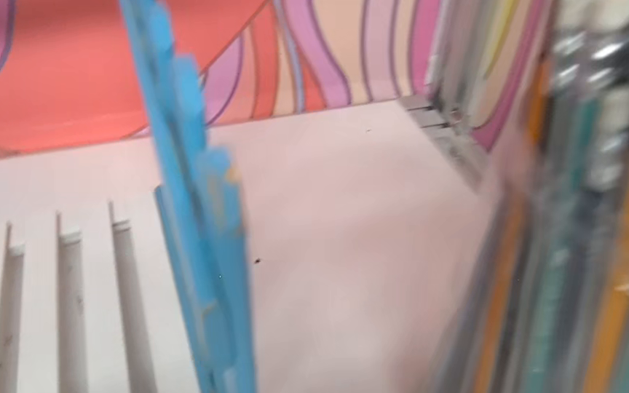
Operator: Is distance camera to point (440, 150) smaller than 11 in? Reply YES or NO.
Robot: NO.
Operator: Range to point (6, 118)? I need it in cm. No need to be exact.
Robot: About 40 cm.
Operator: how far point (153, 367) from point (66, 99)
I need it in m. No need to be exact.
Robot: About 0.26 m.
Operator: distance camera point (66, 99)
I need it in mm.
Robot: About 404 mm.
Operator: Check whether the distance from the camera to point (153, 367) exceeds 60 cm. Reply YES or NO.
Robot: NO.
